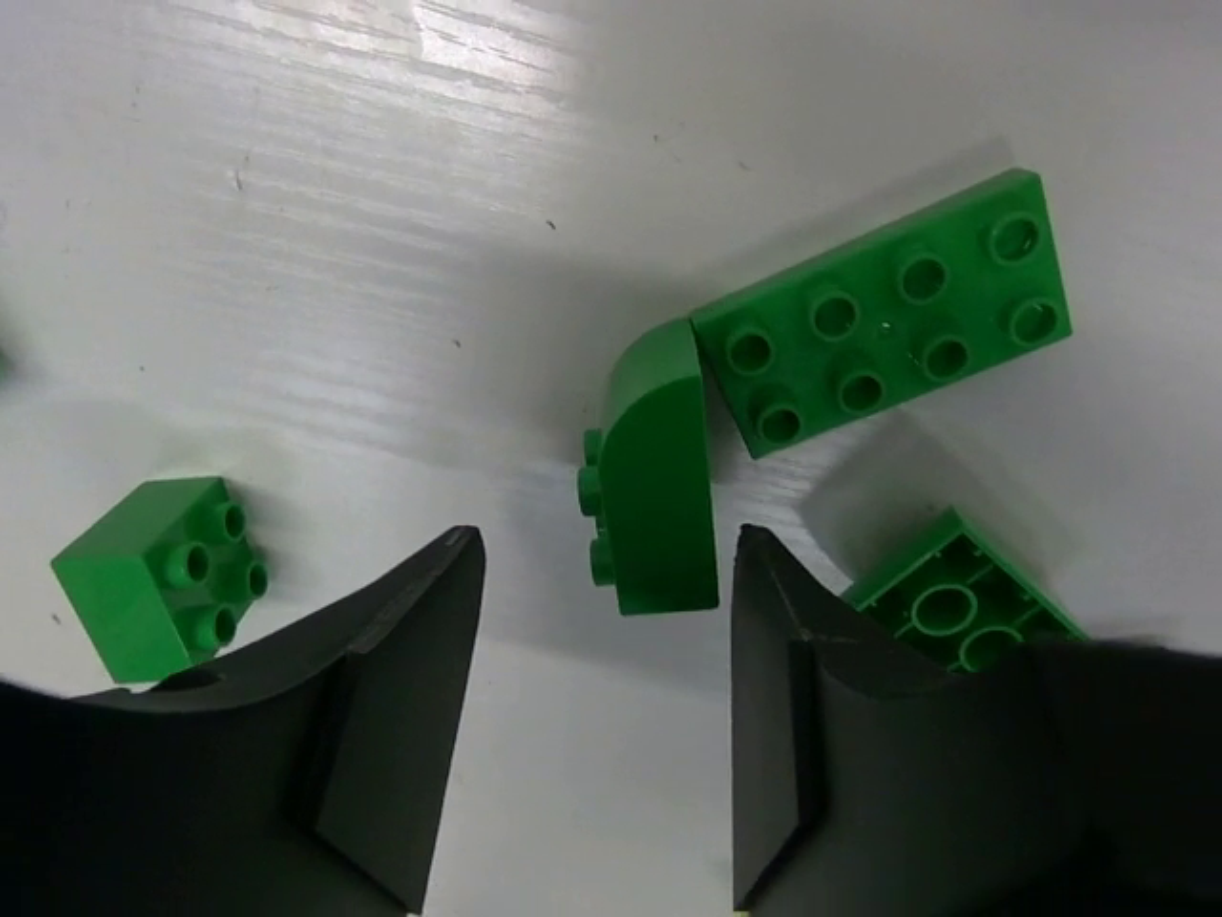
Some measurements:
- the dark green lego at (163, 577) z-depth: 5.8 in
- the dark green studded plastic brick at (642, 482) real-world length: 2.0 in
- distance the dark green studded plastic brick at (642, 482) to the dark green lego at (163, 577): 3.8 in
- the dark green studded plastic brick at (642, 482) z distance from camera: 5.1 in
